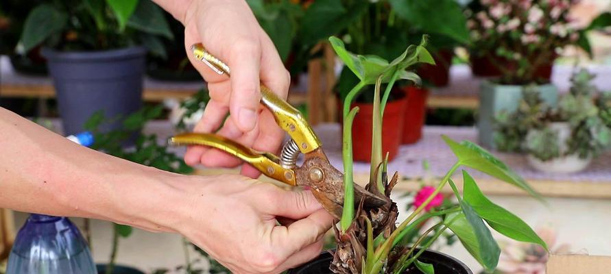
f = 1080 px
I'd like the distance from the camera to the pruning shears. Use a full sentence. The depth of the pruning shears is 1039 mm.
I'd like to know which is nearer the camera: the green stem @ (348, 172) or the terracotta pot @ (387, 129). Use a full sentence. Of the green stem @ (348, 172) and the terracotta pot @ (387, 129), nearest the camera position is the green stem.
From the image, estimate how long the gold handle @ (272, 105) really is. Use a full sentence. The estimate for the length of the gold handle @ (272, 105) is 152 mm.
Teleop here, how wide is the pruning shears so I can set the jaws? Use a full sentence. The span of the pruning shears from edge to edge is 64 mm.
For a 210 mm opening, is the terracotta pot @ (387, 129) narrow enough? yes
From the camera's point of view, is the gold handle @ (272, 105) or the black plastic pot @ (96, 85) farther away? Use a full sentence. Of the black plastic pot @ (96, 85) and the gold handle @ (272, 105), the one sitting further away is the black plastic pot.
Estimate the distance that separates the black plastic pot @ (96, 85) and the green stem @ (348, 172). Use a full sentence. A string stretched from the black plastic pot @ (96, 85) to the green stem @ (348, 172) would measure 773 mm.
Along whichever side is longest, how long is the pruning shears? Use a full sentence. The real-world length of the pruning shears comes to approximately 231 mm.
